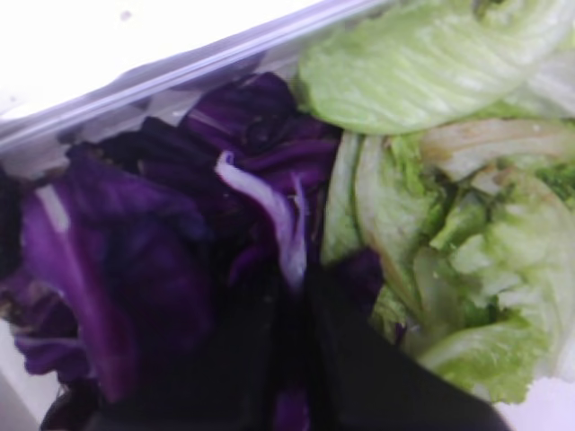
Query: Out of the spot at pixel (70, 112) and the spot at pixel (276, 100), which is closer in?
Result: The spot at pixel (70, 112) is in front.
Query: I need to know: is the spot at pixel (326, 39) over 3 inches from the camera?
Result: yes
Query: In this picture, how far from the camera is the spot at pixel (171, 295)?
Result: I'd estimate 4.1 inches.
Query: Estimate the depth separation of the spot at pixel (519, 410) relative to the spot at pixel (112, 302).
Result: About 2.6 inches further away.
Query: Let me know whether the spot at pixel (434, 119) is farther from the camera than 3 inches.
Result: yes
Query: Please determine how far apart the spot at pixel (112, 302) and the spot at pixel (171, 295) are.
Result: 0.5 inches or so.
Query: Give an estimate of the distance between the spot at pixel (276, 100) and the spot at pixel (434, 119).
Result: 1.6 inches or so.
